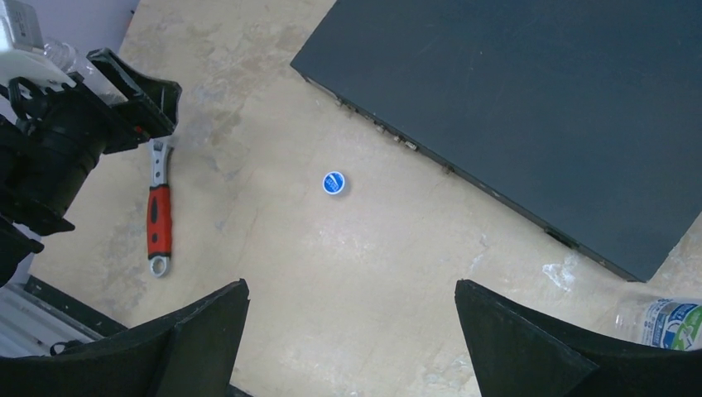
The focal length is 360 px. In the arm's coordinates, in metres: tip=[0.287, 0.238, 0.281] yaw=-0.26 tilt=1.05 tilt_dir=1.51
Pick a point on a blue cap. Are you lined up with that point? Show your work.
Blue cap: pixel (334, 182)
Spot straight below the gripper: (432, 299)
Error right in the picture ≈ -0.105 m
Error up in the picture ≈ 0.140 m
Picture right, in the arm's axes = (cos(yaw), sin(yaw)) = (cos(-0.26), sin(-0.26)) = (0.966, -0.257)
Picture up, in the arm's axes = (-sin(yaw), cos(yaw)) = (0.257, 0.966)
Move = error right * picture right + error up * picture up = -0.105 * (0.966, -0.257) + 0.140 * (0.257, 0.966) = (-0.065, 0.162) m
Target = tip + move = (0.287, 0.238) + (-0.065, 0.162) = (0.222, 0.400) m
Distance to move = sqrt((-0.065)^2 + 0.162^2) = 0.175 m
Lined up (within 0.02 m)? 0.175 >= 0.02, so no
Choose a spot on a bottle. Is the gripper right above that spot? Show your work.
Bottle: pixel (656, 322)
Spot straight below the gripper: (432, 299)
Error right in the picture ≈ 0.166 m
Error up in the picture ≈ -0.019 m
Picture right, in the arm's axes = (cos(yaw), sin(yaw)) = (cos(-0.26), sin(-0.26)) = (0.966, -0.257)
Picture up, in the arm's axes = (-sin(yaw), cos(yaw)) = (0.257, 0.966)
Move = error right * picture right + error up * picture up = 0.166 * (0.966, -0.257) + (-0.019) * (0.257, 0.966) = (0.155, -0.061) m
Target = tip + move = (0.287, 0.238) + (0.155, -0.061) = (0.442, 0.177) m
Distance to move = sqrt(0.155^2 + (-0.061)^2) = 0.167 m
Lined up (within 0.02 m)? 0.167 >= 0.02, so no
